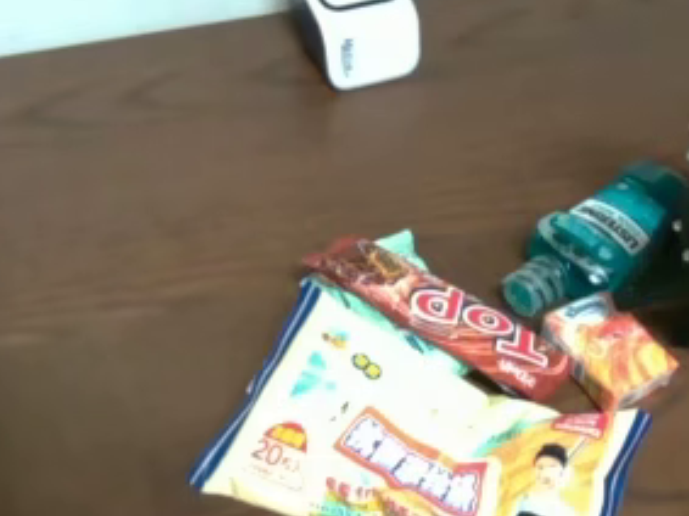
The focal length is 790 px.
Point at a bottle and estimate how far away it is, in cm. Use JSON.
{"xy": [595, 242], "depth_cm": 52.9}
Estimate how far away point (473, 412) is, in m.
0.453
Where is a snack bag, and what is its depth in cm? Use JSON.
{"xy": [437, 470], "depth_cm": 42.3}
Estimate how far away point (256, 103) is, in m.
0.671
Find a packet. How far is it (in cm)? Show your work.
Position in the image: (415, 300)
Edges: (330, 249), (561, 384)
Apparent size = √((561 − 330)² + (384 − 249)²) = 268 px
True size ≈ 16.8 cm
Distance from the camera = focal length × true size ÷ apparent size = 790 × 16.8 ÷ 268 = 49.5 cm
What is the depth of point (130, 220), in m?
0.575
